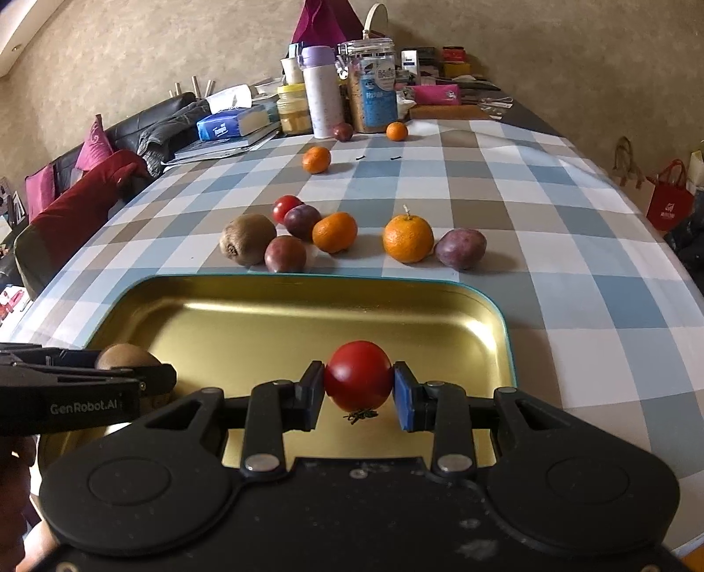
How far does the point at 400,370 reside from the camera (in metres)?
0.12

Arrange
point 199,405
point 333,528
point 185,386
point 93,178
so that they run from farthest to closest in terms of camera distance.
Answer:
point 93,178 > point 185,386 > point 199,405 > point 333,528

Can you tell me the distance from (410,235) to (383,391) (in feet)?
0.52

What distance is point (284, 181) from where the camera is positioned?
44.9cm

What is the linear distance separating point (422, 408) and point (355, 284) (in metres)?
0.13

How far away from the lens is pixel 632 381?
0.524 ft

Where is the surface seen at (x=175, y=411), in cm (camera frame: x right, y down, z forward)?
(-4.9, 3.2, 7.2)

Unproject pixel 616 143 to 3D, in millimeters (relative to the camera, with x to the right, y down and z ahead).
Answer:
(1451, -824, 1298)

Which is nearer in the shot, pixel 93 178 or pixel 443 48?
pixel 93 178

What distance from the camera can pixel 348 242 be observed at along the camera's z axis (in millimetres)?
285

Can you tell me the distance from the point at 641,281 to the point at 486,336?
0.612ft

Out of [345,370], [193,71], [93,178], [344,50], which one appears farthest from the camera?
[193,71]

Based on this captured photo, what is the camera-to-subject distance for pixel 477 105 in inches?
29.28

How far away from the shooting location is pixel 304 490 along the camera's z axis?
0.05 m

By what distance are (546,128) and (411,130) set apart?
31.7cm

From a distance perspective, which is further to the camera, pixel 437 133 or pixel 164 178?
pixel 164 178

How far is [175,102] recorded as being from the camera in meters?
1.47

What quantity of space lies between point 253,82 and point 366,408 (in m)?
1.93

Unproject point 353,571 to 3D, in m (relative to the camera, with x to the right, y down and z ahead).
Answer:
(-0.001, 0.039, 0.033)

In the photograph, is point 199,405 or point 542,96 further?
point 542,96

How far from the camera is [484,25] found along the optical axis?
112.0 centimetres

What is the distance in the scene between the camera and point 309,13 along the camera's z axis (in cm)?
73.4

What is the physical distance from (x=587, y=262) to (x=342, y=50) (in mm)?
516
